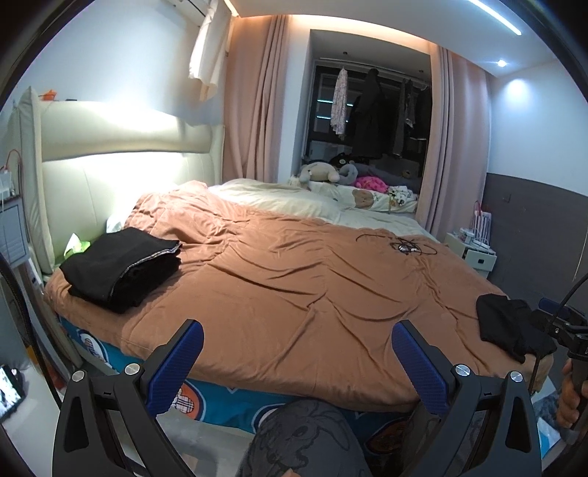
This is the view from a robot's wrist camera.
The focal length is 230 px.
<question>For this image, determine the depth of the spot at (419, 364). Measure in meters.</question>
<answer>Looks like 0.076 meters.</answer>
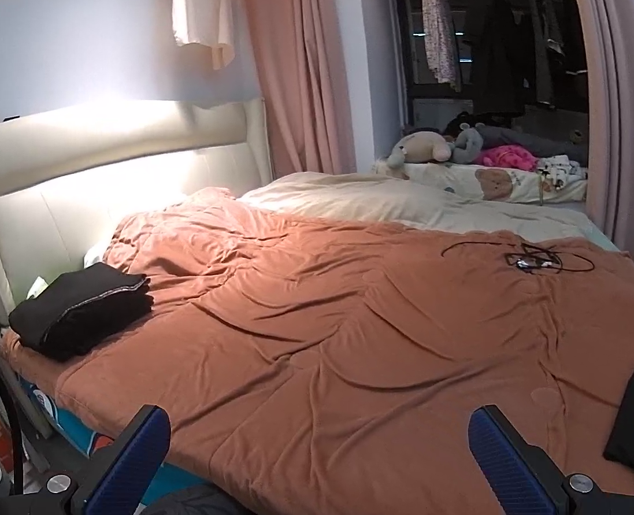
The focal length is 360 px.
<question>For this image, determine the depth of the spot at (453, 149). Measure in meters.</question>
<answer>Looks like 1.683 meters.</answer>
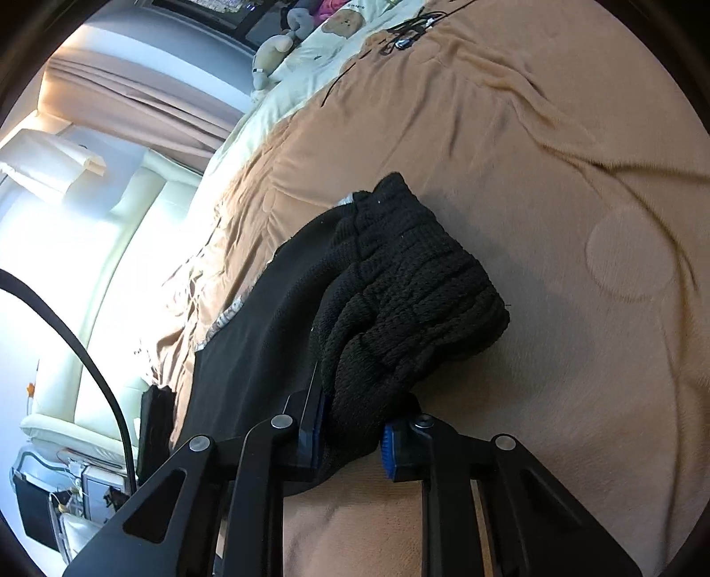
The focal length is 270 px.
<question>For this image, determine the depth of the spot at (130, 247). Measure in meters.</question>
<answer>Looks like 1.083 meters.</answer>
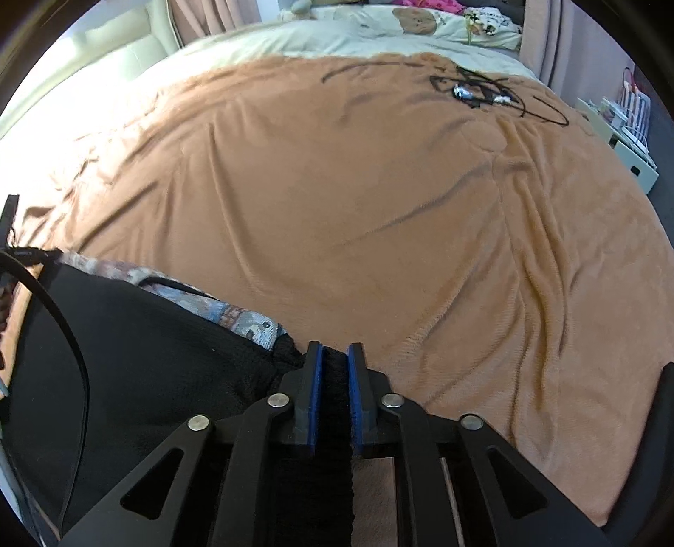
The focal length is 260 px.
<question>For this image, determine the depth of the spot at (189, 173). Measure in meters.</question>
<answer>Looks like 0.265 meters.</answer>
